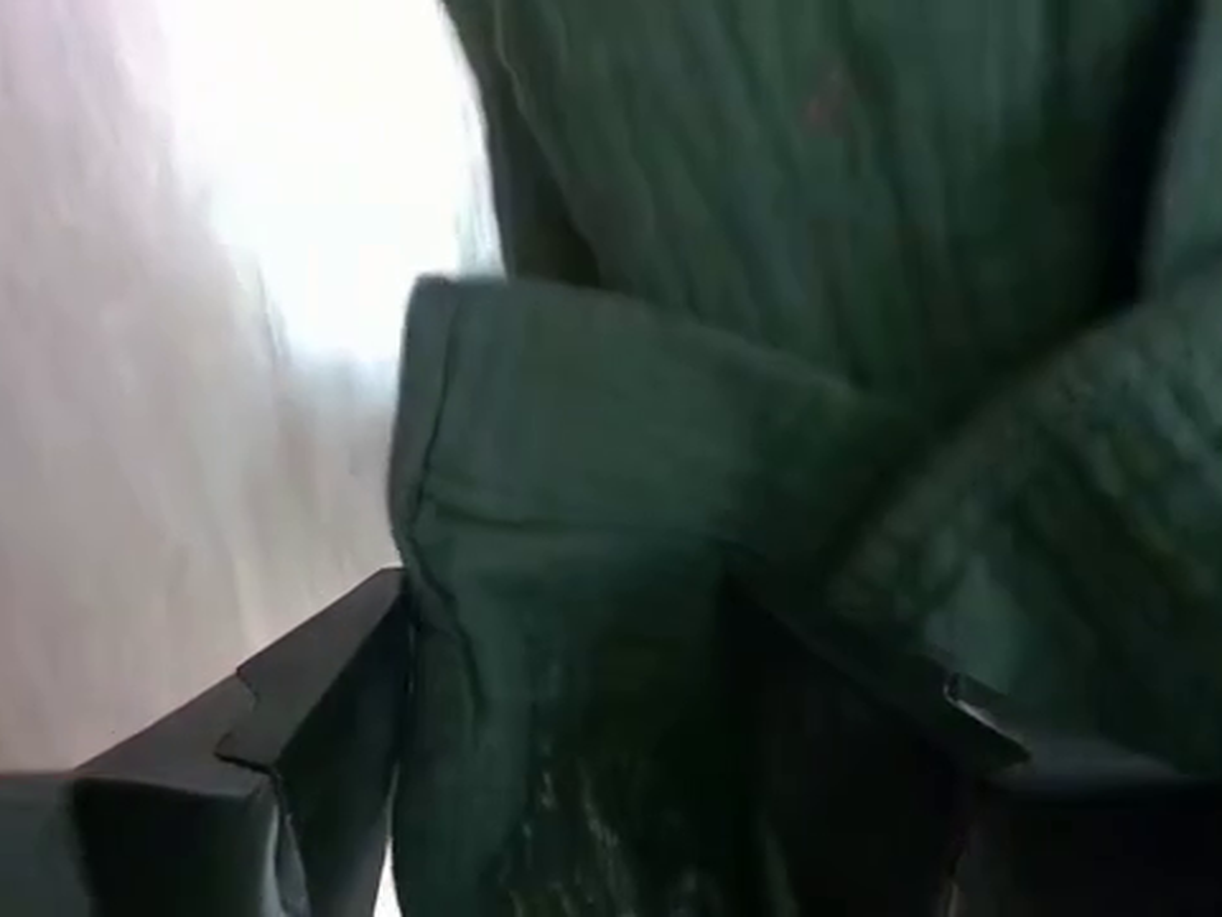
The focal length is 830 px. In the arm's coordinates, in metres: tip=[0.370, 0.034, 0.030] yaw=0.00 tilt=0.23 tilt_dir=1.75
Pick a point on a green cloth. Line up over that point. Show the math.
Green cloth: at (846, 429)
Going straight down, the gripper lands at: (564, 610)
Gap right in the image ≈ 0.035 m
Gap up in the image ≈ 0.024 m
Image right, in the arm's axes = (cos(yaw), sin(yaw)) = (cos(0.00), sin(0.00)) = (1.000, 0.000)
Image up, in the arm's axes = (-sin(yaw), cos(yaw)) = (0.000, 1.000)
Move = gap right × image right + gap up × image up = 0.035 × (1.000, 0.000) + 0.024 × (0.000, 1.000) = (0.035, 0.024) m
Target = tip + move = (0.370, 0.034) + (0.035, 0.024) = (0.405, 0.058) m
Length of the move = √(0.035² + 0.024²) = 0.042 m
Lined up already (within 0.02 m)? 0.042 ≥ 0.02, so no
